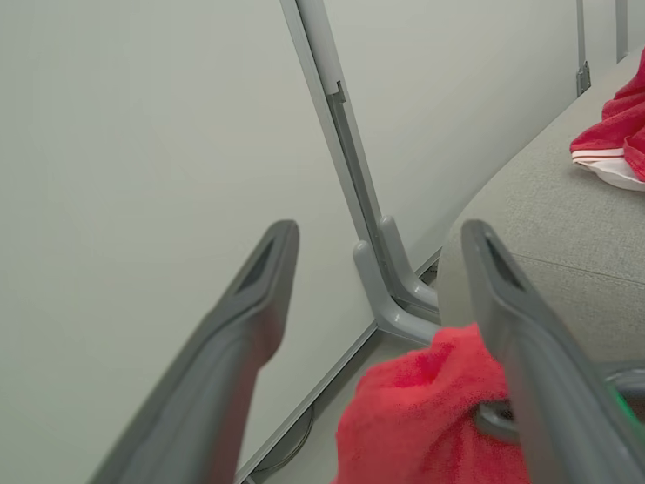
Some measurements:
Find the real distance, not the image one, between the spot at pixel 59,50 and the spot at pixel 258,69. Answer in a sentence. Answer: It's about 21.5 cm.
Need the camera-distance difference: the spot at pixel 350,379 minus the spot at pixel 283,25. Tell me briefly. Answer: Approximately 25.3 cm.
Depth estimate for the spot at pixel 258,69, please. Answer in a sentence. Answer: It's 55.1 cm away.
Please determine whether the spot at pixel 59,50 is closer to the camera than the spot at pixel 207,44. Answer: Yes.
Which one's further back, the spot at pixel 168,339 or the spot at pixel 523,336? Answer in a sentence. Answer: The more distant is the spot at pixel 168,339.
